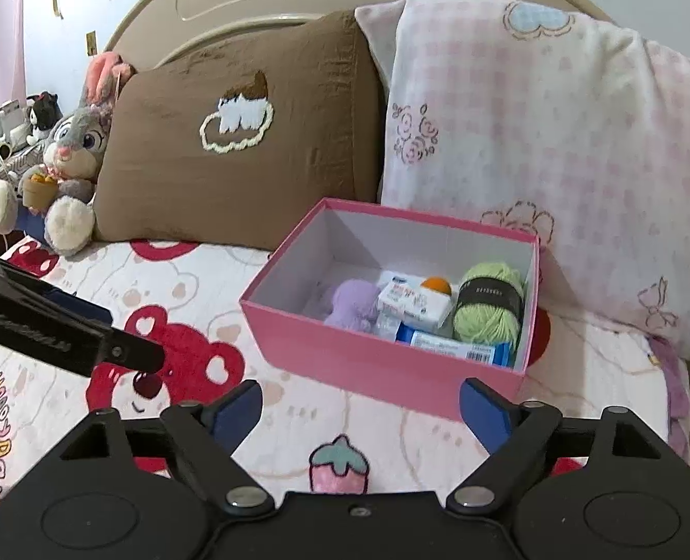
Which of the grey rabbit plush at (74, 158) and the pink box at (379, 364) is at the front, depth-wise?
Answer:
the pink box
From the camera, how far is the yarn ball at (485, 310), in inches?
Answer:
15.6 inches
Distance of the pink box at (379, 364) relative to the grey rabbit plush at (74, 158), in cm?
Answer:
80.9 centimetres
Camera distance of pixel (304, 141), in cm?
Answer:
49.0 centimetres
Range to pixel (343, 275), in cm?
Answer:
55.8 centimetres
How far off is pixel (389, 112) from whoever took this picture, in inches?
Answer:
18.2 inches
